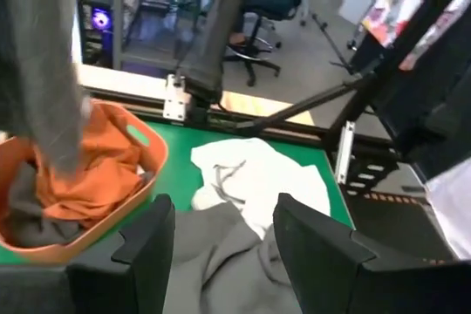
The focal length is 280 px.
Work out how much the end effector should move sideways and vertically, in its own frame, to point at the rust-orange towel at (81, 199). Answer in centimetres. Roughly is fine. Left: 18 centimetres, then down: 14 centimetres.
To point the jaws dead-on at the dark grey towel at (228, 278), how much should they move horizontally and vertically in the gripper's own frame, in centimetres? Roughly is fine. Right: 3 centimetres, then down: 24 centimetres.
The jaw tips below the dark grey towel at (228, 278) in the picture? No.
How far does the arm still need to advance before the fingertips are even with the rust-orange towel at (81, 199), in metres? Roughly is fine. 0.27 metres.
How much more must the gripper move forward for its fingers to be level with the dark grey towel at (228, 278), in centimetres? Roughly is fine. 22 centimetres.
